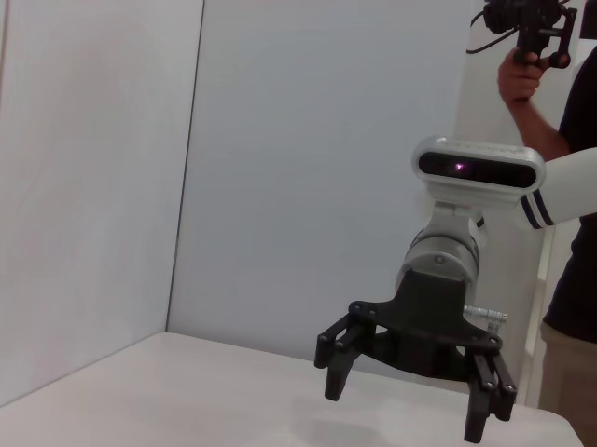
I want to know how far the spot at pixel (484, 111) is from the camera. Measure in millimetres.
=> 1570 millimetres.
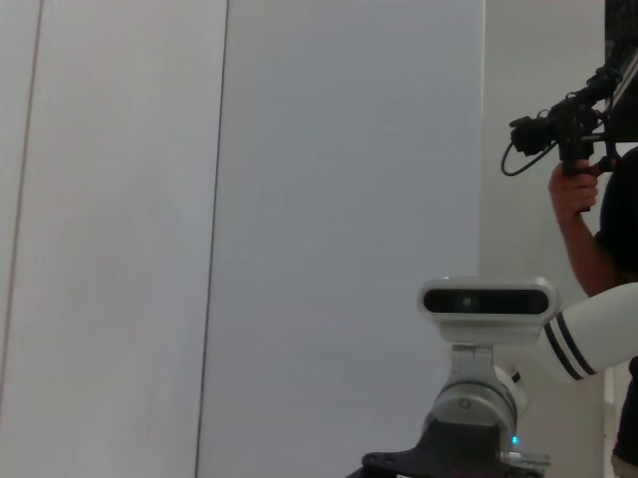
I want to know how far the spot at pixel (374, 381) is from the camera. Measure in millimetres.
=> 806 millimetres.
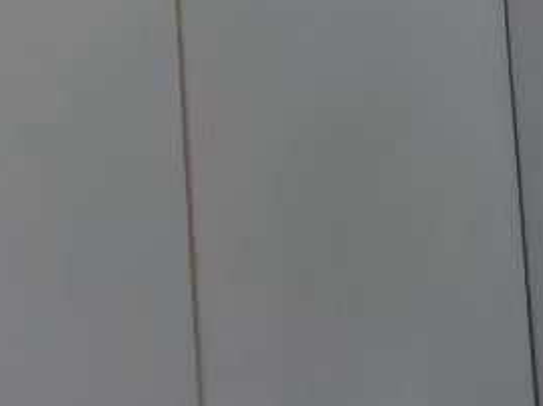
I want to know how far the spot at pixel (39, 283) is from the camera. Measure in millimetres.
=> 522 millimetres.
